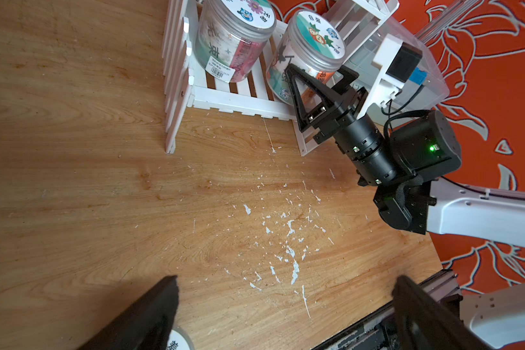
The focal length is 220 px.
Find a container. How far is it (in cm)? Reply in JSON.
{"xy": [238, 18], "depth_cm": 23.8}
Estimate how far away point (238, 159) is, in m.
0.418
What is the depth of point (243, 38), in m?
0.255
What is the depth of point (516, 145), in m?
0.584
